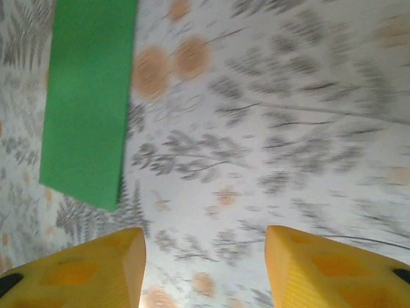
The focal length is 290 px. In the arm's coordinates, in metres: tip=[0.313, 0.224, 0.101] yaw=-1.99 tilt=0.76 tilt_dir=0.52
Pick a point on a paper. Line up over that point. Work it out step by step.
Paper: pixel (90, 88)
Going straight down, the gripper lands at: (296, 190)
Error right in the picture ~ -0.179 m
Error up in the picture ~ 0.073 m
Picture right, in the arm's axes = (cos(yaw), sin(yaw)) = (cos(-1.99), sin(-1.99)) = (-0.407, -0.913)
Picture up, in the arm's axes = (-sin(yaw), cos(yaw)) = (0.913, -0.407)
Move = error right * picture right + error up * picture up = -0.179 * (-0.407, -0.913) + 0.073 * (0.913, -0.407) = (0.140, 0.134) m
Target = tip + move = (0.313, 0.224) + (0.140, 0.134) = (0.453, 0.358) m
Distance to move = sqrt(0.140**2 + 0.134**2) = 0.194 m
Lined up before the move (within 0.02 m)? 0.194 >= 0.02, so no
